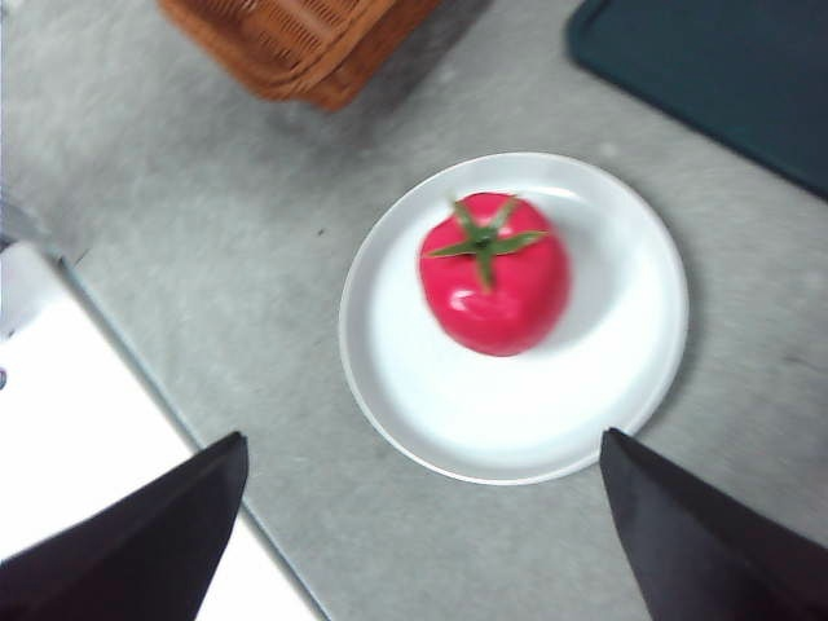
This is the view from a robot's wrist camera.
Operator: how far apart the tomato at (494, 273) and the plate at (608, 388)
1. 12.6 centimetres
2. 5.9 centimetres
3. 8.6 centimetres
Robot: 3. 8.6 centimetres
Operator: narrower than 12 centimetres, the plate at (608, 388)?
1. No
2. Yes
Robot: 1. No
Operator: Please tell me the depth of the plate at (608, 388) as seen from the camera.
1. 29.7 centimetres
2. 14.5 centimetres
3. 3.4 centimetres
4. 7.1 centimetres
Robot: 1. 29.7 centimetres
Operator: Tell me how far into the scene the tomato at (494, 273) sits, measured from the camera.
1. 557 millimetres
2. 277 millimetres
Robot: 2. 277 millimetres
